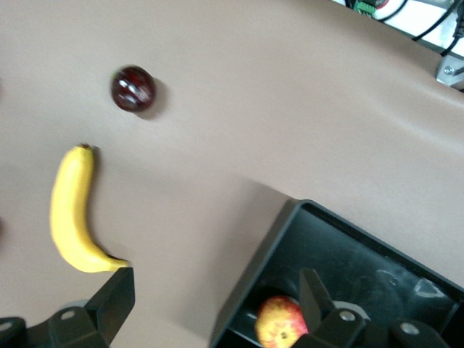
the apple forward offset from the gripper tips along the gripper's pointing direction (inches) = 7.0
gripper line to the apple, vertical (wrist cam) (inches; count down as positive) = 5.6
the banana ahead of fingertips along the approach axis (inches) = 8.8
